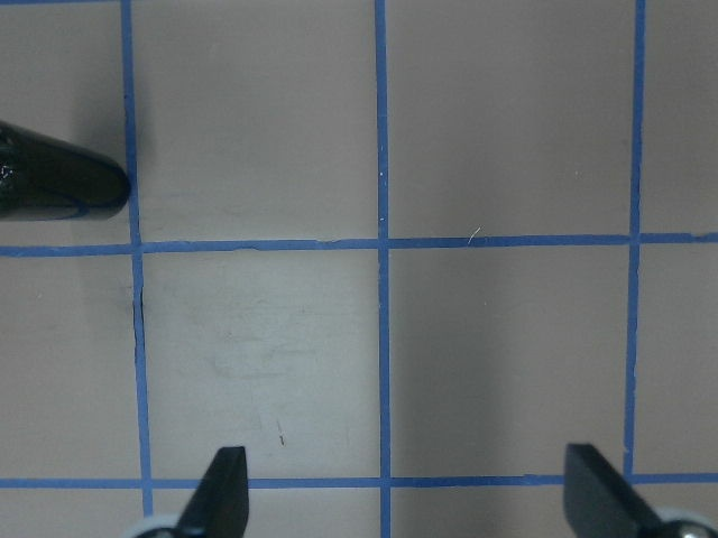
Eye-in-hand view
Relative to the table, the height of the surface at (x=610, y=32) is 0 inches.
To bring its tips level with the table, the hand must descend 14 inches.
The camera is 20 inches above the table.
